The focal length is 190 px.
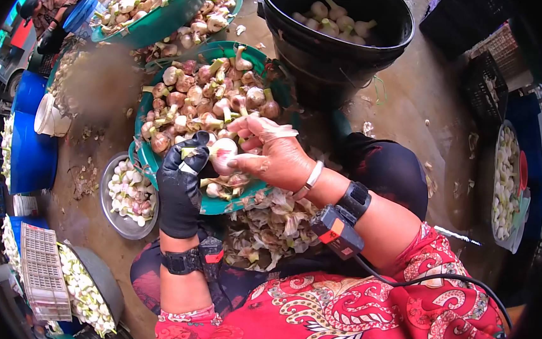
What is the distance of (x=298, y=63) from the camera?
0.399 metres

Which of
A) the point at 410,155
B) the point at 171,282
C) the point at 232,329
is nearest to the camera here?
the point at 232,329

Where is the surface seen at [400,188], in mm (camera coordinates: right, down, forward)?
(189, 28, 237)

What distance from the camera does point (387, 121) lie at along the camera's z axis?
0.667m

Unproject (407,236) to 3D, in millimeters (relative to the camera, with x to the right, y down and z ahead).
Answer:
(176, 86, 193)

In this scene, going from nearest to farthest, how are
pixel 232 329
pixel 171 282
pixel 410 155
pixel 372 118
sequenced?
pixel 232 329
pixel 171 282
pixel 410 155
pixel 372 118

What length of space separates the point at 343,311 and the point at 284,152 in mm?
198

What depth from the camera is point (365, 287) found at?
18.2 centimetres

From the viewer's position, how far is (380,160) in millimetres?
272

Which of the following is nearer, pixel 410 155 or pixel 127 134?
pixel 410 155

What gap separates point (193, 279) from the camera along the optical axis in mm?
244

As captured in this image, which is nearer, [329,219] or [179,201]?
[329,219]

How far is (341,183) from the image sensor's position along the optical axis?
227 millimetres

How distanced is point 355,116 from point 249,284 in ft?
2.119

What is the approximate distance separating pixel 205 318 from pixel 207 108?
0.566 metres

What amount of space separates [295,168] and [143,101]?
609mm

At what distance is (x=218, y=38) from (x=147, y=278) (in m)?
0.855

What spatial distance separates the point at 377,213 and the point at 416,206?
9.3 cm

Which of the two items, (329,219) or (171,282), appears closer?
(329,219)

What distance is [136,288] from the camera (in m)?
0.247

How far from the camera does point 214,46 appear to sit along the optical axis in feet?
1.735

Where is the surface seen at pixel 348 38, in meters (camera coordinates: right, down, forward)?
(0.234, -0.387, 0.447)

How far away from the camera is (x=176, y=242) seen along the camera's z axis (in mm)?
238
